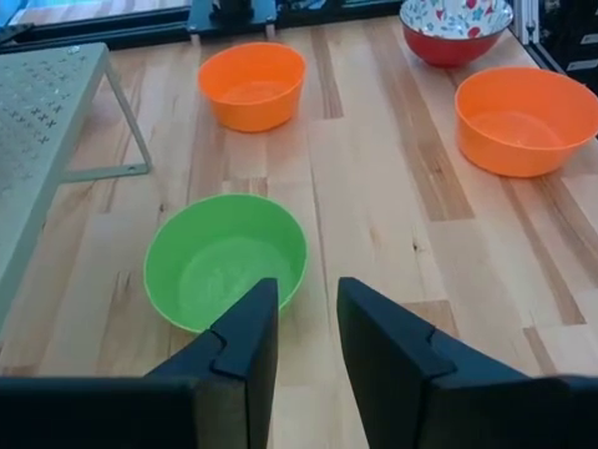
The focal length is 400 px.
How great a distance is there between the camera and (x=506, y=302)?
0.998ft

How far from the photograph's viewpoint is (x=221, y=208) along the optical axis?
32.9cm

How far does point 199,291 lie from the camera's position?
321 mm

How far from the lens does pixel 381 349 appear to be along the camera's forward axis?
0.247ft

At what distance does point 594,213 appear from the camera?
349 mm

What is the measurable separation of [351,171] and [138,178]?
0.714 ft

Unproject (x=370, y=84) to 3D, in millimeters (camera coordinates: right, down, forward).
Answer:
(84, -166, 484)

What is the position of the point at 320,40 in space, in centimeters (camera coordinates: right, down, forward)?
(2.9, -25.2, 55.8)

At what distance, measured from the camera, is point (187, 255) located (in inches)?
12.96

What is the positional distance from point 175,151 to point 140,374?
9.50 inches

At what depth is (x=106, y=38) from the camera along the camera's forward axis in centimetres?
58.2

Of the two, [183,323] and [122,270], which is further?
[122,270]

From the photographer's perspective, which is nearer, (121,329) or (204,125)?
(121,329)

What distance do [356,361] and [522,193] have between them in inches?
13.30

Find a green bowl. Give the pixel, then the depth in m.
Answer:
(224, 260), 0.337 m

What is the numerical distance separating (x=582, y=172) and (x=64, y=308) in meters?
0.468

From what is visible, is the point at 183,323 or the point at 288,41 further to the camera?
the point at 288,41

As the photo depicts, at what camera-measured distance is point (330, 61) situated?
52.2cm
